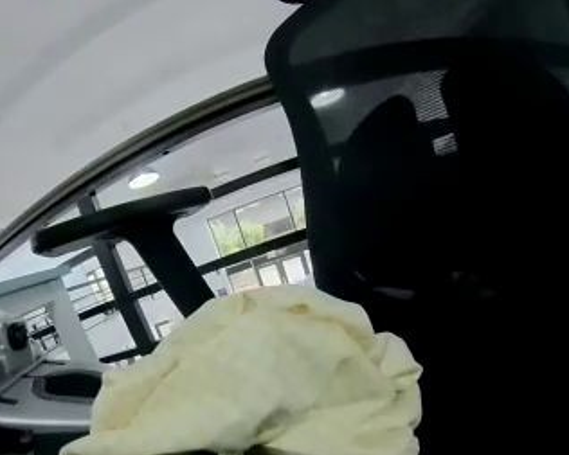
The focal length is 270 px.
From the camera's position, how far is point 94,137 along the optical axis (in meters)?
4.260

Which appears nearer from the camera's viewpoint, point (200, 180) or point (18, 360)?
point (18, 360)

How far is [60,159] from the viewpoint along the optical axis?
4.061 metres

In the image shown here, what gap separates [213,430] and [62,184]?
0.938 m

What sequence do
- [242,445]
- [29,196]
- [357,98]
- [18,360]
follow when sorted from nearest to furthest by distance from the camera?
1. [242,445]
2. [18,360]
3. [357,98]
4. [29,196]

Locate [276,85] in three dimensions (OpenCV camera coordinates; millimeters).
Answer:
(-9, -280, 539)

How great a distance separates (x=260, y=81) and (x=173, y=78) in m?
4.333

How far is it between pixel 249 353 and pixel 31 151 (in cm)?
544.8

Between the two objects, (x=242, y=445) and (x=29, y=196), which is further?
(x=29, y=196)

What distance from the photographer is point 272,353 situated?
3.90 inches

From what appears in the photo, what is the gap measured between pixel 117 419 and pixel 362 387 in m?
0.106

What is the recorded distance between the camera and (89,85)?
3340mm

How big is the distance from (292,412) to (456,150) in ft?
1.091

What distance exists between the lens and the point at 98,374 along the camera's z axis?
0.127 meters

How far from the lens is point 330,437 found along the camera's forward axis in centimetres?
8.8

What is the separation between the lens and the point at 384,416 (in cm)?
10.1

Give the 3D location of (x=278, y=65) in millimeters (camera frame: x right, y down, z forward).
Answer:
(-4, -322, 536)

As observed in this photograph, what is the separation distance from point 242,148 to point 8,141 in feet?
15.141

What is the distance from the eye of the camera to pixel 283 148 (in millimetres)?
6621

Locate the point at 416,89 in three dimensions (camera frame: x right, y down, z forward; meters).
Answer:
(0.165, -0.179, 0.336)

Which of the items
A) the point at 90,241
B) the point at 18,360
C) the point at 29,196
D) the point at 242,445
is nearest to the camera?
the point at 242,445

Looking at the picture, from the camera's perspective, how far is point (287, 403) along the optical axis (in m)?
0.087

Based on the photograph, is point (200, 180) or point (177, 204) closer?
point (177, 204)
